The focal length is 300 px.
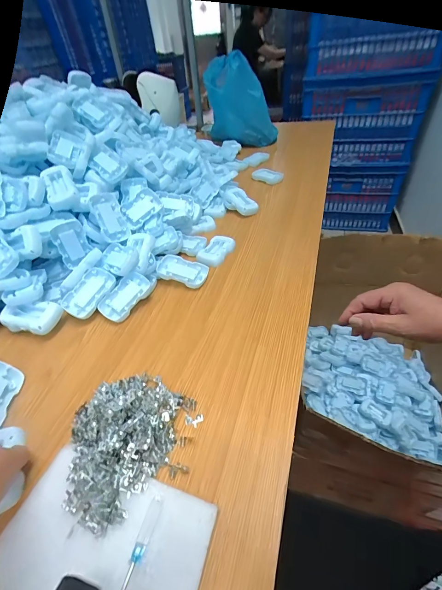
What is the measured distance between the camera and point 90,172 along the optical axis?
1.928 ft

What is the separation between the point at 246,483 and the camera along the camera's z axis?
0.298 metres

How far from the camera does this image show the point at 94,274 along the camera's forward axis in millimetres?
519

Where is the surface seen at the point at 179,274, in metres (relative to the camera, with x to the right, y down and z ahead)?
(-0.074, -0.036, 0.536)

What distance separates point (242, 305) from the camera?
0.505 m

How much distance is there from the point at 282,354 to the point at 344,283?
0.806m

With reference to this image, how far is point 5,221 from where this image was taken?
0.488m

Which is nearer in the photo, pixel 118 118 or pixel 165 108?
pixel 118 118

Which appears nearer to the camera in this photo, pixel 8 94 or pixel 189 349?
pixel 189 349

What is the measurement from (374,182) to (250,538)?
1.818 m

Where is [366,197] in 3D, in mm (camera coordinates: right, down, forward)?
(855, -574, 1746)

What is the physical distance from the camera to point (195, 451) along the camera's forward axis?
0.324 metres

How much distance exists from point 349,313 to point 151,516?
32.9cm

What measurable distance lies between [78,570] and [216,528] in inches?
4.68

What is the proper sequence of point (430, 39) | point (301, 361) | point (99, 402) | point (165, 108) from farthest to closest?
point (430, 39), point (165, 108), point (301, 361), point (99, 402)

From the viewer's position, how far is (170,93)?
1127 mm

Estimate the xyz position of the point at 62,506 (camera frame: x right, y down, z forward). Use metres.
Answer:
(-0.152, 0.203, 0.286)

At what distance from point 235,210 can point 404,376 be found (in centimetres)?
86.8

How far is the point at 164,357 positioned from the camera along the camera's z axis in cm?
44.0

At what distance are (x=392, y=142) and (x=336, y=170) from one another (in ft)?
0.932

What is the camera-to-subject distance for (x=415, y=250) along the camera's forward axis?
3.247 ft

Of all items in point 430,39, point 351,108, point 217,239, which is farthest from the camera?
point 430,39

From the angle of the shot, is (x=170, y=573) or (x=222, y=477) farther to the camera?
(x=222, y=477)
